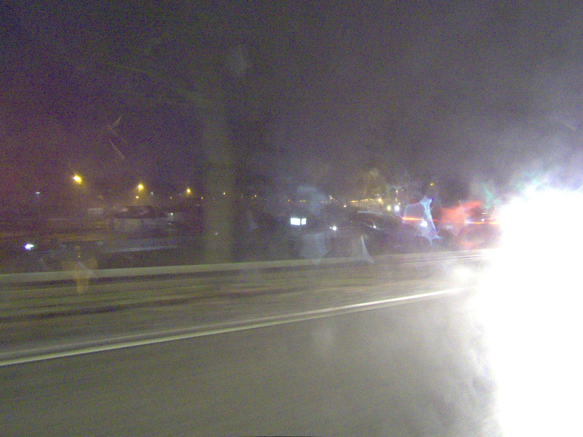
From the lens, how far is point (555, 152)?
20268 mm

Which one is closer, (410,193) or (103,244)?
(103,244)

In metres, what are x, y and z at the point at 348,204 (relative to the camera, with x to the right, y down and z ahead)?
(2.95, -0.72, 18.79)

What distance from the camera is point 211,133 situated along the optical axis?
620cm

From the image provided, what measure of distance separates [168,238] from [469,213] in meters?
18.0

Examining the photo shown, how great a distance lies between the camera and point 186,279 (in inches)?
206

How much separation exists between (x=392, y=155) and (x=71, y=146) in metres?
13.5

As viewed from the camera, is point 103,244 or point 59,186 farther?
point 59,186

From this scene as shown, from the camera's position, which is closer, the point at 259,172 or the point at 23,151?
the point at 23,151

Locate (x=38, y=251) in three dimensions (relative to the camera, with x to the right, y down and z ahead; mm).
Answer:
(-6405, 798, 8945)

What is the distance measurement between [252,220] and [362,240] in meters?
4.53

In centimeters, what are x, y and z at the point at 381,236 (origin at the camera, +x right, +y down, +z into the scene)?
(346, 69, 1381)

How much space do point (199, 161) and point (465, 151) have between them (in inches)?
457

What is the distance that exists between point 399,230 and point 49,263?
38.9 feet

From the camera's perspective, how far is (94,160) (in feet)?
38.7

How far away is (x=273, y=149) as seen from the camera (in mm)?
16371

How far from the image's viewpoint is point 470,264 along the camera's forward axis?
1164 cm

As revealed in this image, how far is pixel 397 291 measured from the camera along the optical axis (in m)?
7.30

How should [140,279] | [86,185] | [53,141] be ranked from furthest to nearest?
[53,141], [86,185], [140,279]

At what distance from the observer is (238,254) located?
33.7 feet

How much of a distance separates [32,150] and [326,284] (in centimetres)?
1025

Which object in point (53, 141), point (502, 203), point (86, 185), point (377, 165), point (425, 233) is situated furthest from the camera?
point (377, 165)

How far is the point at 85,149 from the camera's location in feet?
38.4
